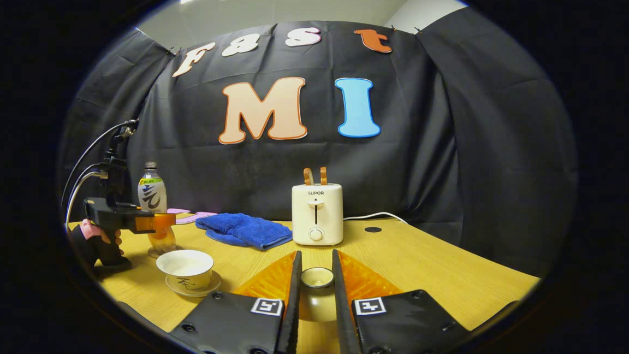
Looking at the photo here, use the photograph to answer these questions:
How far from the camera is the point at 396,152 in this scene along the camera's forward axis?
2.074ft

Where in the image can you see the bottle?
(152, 194)

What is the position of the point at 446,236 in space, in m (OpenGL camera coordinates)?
(0.542, -0.282, -0.537)

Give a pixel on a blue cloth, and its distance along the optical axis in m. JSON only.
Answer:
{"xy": [244, 230], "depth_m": 0.455}

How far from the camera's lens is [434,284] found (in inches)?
7.28

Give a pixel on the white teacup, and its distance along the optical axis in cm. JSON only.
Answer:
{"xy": [186, 268], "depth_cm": 16.9}

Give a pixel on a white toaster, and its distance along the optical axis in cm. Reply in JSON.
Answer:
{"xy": [317, 213], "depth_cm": 42.2}

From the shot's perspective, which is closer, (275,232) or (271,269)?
(271,269)

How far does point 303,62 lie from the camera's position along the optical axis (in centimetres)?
68.0

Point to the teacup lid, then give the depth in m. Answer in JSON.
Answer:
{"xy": [317, 279], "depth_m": 0.114}

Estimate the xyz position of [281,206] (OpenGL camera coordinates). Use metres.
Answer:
(-0.142, -0.145, -0.736)

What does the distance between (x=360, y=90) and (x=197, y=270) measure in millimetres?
832

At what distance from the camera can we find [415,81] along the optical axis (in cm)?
59.2

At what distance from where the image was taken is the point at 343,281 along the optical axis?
9.3cm

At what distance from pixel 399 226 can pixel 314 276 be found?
0.544 metres

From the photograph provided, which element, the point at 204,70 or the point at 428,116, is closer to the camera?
the point at 428,116

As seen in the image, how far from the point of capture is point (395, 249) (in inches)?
14.33

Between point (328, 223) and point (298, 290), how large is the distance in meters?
0.337

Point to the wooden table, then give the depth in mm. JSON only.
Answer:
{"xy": [433, 265], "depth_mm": 247}

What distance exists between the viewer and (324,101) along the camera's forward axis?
0.684m

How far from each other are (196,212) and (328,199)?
72.8 centimetres

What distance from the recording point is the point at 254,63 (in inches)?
26.93

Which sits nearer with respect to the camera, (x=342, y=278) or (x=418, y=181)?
(x=342, y=278)
